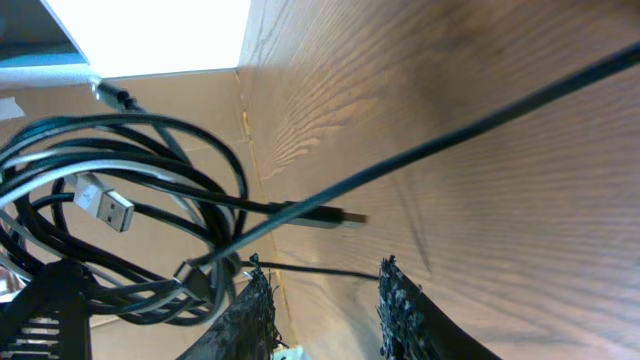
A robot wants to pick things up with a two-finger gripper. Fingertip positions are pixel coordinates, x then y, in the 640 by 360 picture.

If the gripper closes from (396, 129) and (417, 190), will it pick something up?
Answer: Yes

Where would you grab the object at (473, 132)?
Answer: [[401, 140], [414, 178]]

